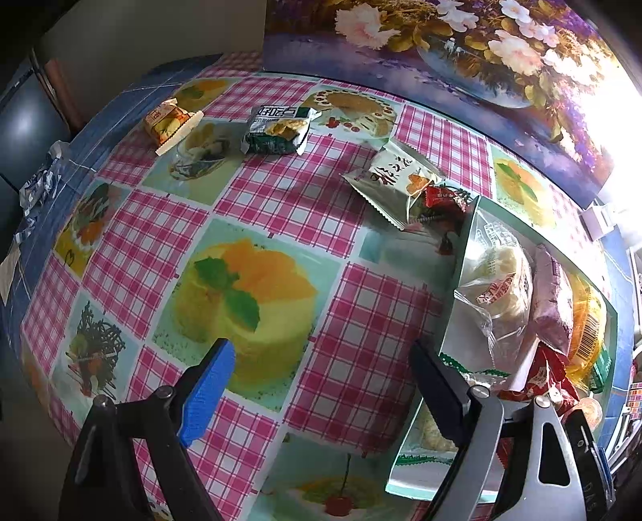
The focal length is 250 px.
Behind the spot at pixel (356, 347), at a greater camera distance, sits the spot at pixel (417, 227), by 3.2 cm.
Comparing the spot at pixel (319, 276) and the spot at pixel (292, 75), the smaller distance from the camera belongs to the spot at pixel (319, 276).
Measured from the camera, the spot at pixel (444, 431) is 6.6 cm away.
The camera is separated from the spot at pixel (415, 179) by 18.4 cm.
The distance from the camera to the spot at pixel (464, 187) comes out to 20.9 cm.
